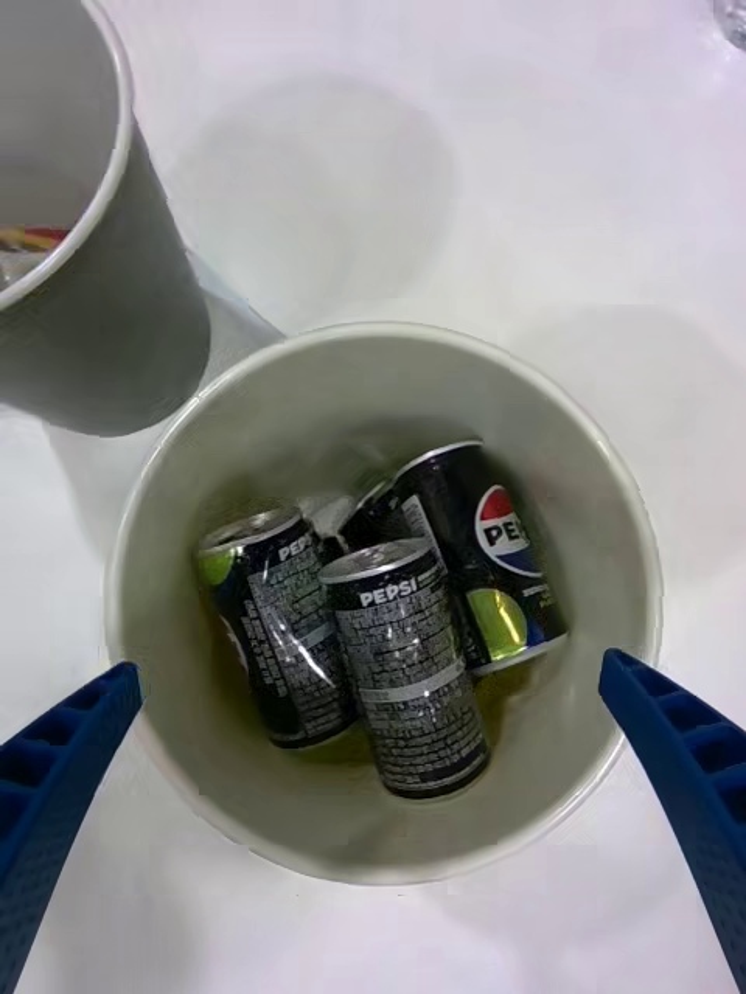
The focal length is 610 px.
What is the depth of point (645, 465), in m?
0.46
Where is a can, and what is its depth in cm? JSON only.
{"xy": [423, 719], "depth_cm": 25.1}
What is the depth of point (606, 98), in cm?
52.0
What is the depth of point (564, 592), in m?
0.29
